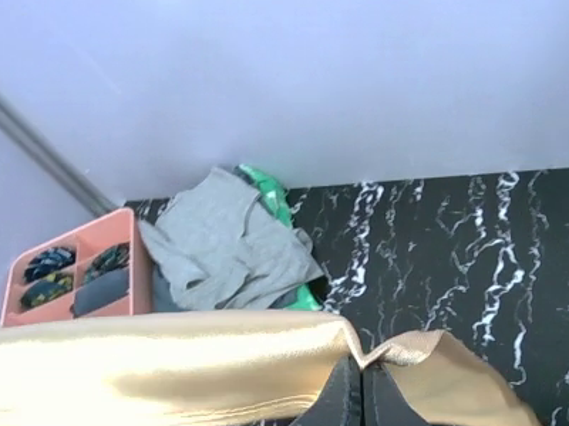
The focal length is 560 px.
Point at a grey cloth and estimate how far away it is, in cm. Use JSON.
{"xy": [225, 256], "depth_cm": 82.0}
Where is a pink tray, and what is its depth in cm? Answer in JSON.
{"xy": [117, 227], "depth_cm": 92.8}
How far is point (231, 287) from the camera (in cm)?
78.3
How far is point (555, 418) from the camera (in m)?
0.61
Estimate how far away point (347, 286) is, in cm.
79.3
